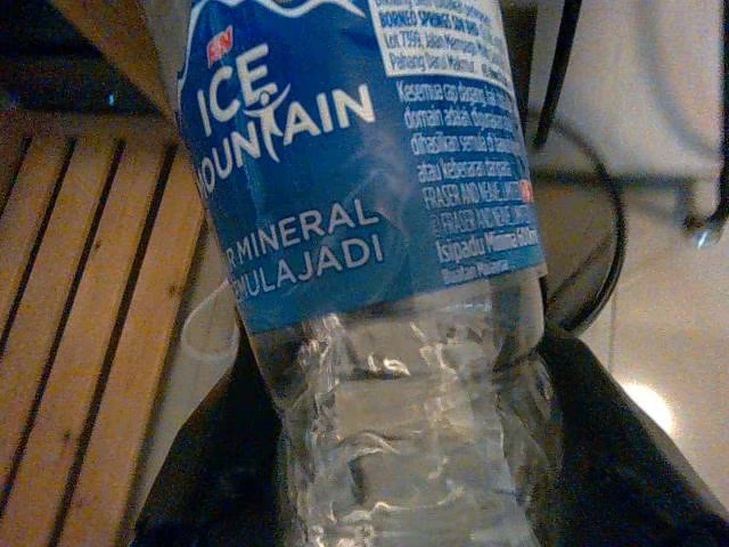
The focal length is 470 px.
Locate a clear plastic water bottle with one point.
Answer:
(366, 228)

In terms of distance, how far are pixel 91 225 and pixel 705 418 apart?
0.833 metres

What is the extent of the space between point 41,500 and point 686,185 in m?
0.910

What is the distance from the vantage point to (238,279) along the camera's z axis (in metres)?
0.067

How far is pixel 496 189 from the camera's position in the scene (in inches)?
2.50

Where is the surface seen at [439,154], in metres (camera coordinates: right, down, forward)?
(0.009, -0.015, 0.060)

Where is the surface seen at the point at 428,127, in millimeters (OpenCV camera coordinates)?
(8, -19, 59)

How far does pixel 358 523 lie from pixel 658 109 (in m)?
0.624

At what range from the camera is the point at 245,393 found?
0.221 ft

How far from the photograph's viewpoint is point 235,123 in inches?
2.39

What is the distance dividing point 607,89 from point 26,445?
2.868 feet

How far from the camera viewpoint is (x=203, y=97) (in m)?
0.062

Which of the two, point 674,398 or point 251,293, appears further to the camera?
point 674,398

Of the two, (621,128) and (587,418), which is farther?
(621,128)

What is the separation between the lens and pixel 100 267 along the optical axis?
0.644 meters

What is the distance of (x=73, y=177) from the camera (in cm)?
68.7

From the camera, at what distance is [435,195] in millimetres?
59

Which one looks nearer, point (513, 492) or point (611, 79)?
point (513, 492)
